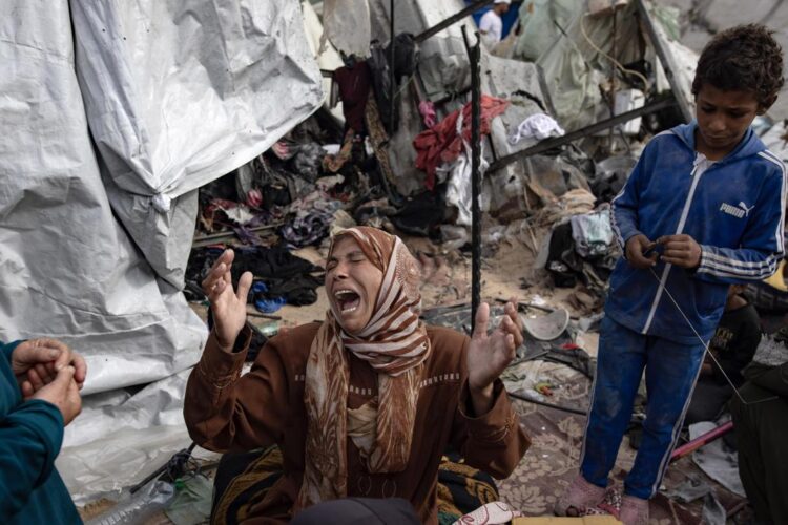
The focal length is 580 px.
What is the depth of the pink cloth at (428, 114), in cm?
781.2
